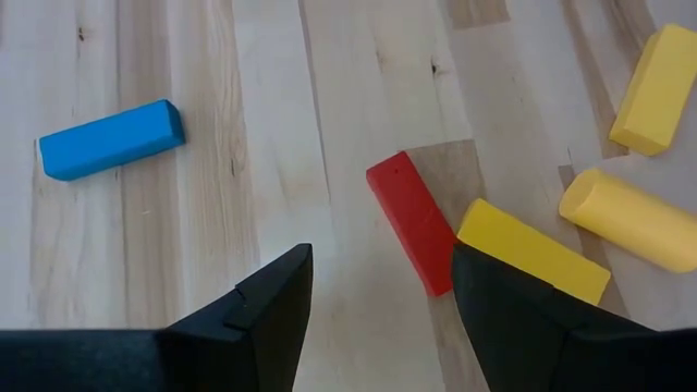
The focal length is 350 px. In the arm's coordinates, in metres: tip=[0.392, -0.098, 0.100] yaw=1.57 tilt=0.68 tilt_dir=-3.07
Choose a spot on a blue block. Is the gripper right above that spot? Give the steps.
Blue block: pixel (109, 139)
Where the gripper would land: (381, 286)
Gap right in the image ≈ -0.152 m
Gap up in the image ≈ 0.080 m
Image right, in the arm's axes = (cos(yaw), sin(yaw)) = (cos(1.57), sin(1.57)) = (0.001, 1.000)
Image up, in the arm's axes = (-sin(yaw), cos(yaw)) = (-1.000, 0.001)
Move = gap right × image right + gap up × image up = -0.152 × (0.001, 1.000) + 0.080 × (-1.000, 0.001) = (-0.080, -0.152) m
Target = tip + move = (0.392, -0.098) + (-0.080, -0.152) = (0.312, -0.250) m
Length of the move = √((-0.080)² + (-0.152)²) = 0.172 m
Lined up (within 0.02 m)? 0.172 ≥ 0.02, so no
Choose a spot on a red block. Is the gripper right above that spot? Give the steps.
Red block: pixel (411, 222)
Where the gripper would land: (381, 286)
Gap right in the image ≈ 0.016 m
Gap up in the image ≈ 0.030 m
Image right, in the arm's axes = (cos(yaw), sin(yaw)) = (cos(1.57), sin(1.57)) = (0.001, 1.000)
Image up, in the arm's axes = (-sin(yaw), cos(yaw)) = (-1.000, 0.001)
Move = gap right × image right + gap up × image up = 0.016 × (0.001, 1.000) + 0.030 × (-1.000, 0.001) = (-0.030, 0.016) m
Target = tip + move = (0.392, -0.098) + (-0.030, 0.016) = (0.362, -0.082) m
Length of the move = √((-0.030)² + 0.016²) = 0.034 m
Lined up (within 0.02 m)? 0.034 ≥ 0.02, so no
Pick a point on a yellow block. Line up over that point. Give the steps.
Yellow block: pixel (531, 252)
Where the gripper would land: (381, 286)
Gap right in the image ≈ 0.076 m
Gap up in the image ≈ 0.014 m
Image right, in the arm's axes = (cos(yaw), sin(yaw)) = (cos(1.57), sin(1.57)) = (0.001, 1.000)
Image up, in the arm's axes = (-sin(yaw), cos(yaw)) = (-1.000, 0.001)
Move = gap right × image right + gap up × image up = 0.076 × (0.001, 1.000) + 0.014 × (-1.000, 0.001) = (-0.014, 0.076) m
Target = tip + move = (0.392, -0.098) + (-0.014, 0.076) = (0.378, -0.022) m
Length of the move = √((-0.014)² + 0.076²) = 0.077 m
Lined up already (within 0.02 m)? 0.077 ≥ 0.02, so no
